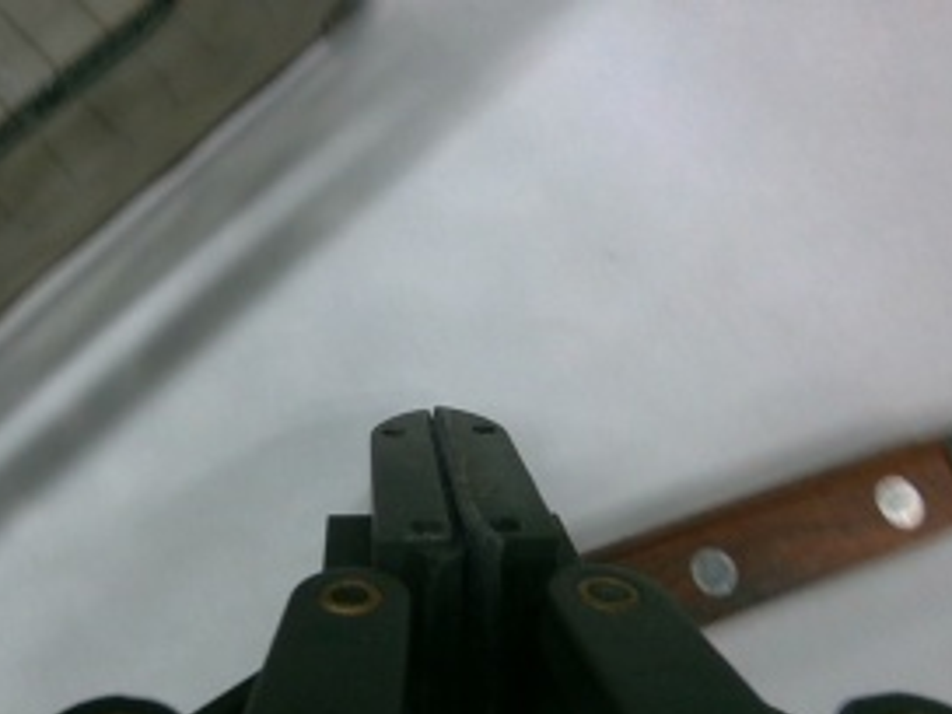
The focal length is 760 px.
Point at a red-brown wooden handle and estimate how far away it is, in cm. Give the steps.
Position in the image: (799, 533)
Endpoints: (765, 495), (796, 585)
Span in the image = sqrt((796 - 765)**2 + (585 - 495)**2) = 95 px
Real span ~ 1.3 cm
Depth = focal length * real span / span in the image = 760 * 1.3 / 95 = 10.4 cm
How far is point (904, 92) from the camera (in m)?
0.120
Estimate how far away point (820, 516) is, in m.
0.104
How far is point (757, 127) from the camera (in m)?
0.120
